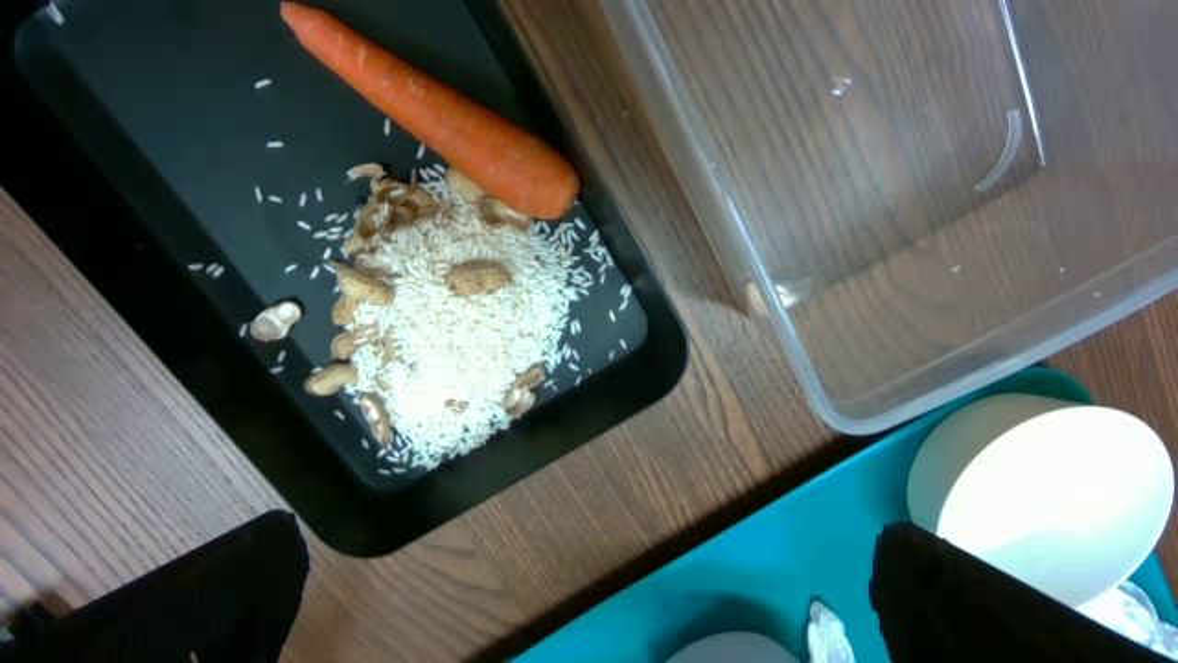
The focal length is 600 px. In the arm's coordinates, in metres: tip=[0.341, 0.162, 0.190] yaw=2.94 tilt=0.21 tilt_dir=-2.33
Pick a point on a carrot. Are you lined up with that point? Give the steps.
Carrot: pixel (433, 111)
Where the gripper would land: (543, 293)
Gap right in the picture: about -0.042 m
Gap up in the picture: about 0.077 m
Picture right, in the arm's axes = (cos(yaw), sin(yaw)) = (cos(2.94), sin(2.94)) = (-0.980, 0.200)
Picture up, in the arm's axes = (-sin(yaw), cos(yaw)) = (-0.200, -0.980)
Move = gap right * picture right + gap up * picture up = -0.042 * (-0.980, 0.200) + 0.077 * (-0.200, -0.980) = (0.026, -0.084) m
New position = tip + move = (0.341, 0.162) + (0.026, -0.084) = (0.367, 0.078) m
Distance to move = sqrt(0.026^2 + (-0.084)^2) = 0.088 m
Lined up (within 0.02 m)? 0.088 >= 0.02, so no
